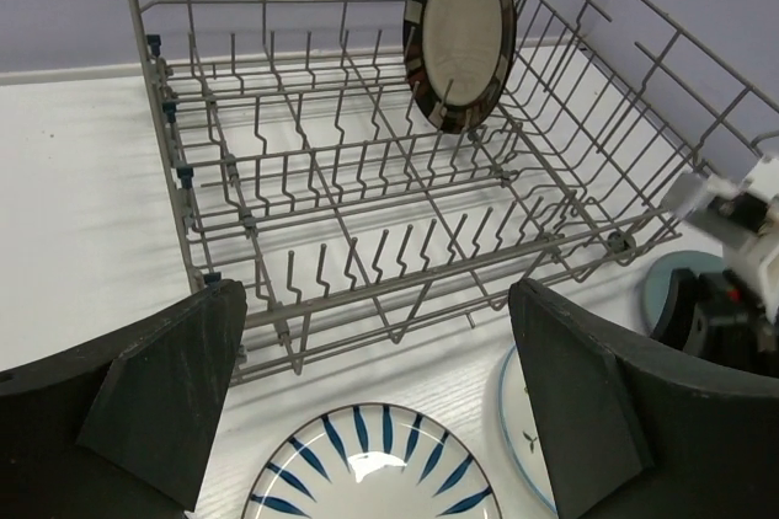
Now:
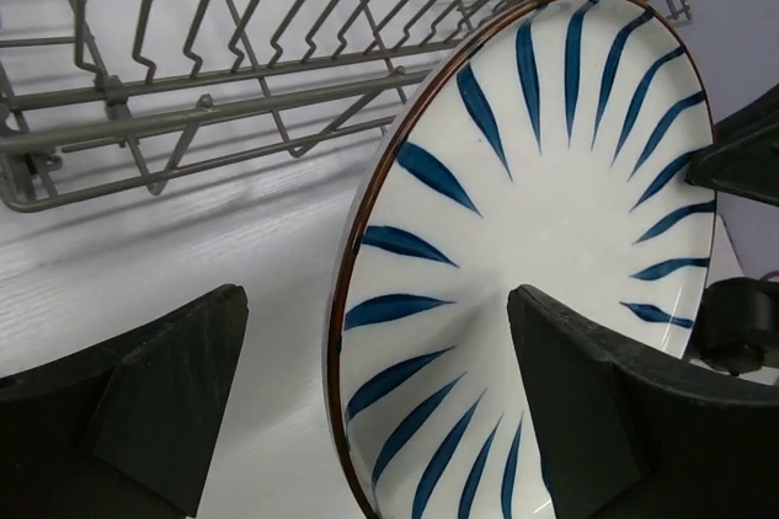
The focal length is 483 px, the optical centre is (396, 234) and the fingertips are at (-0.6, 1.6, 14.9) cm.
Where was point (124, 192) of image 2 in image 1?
[281, 374]
